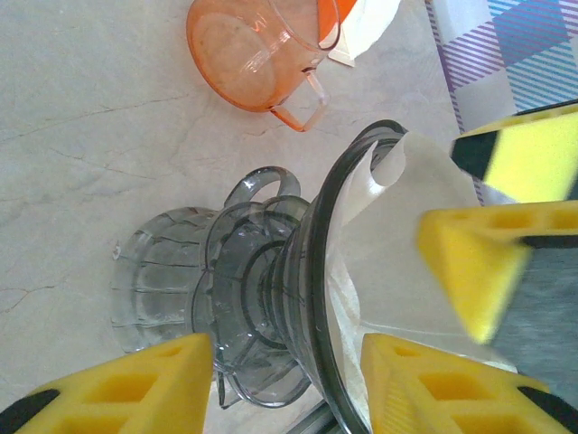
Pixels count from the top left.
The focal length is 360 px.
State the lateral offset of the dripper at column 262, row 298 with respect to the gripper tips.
Around 1.0 cm left.
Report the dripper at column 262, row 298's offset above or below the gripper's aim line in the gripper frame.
Go 2.5 cm down.
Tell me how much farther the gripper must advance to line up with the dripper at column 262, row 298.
Approx. 5.3 cm.
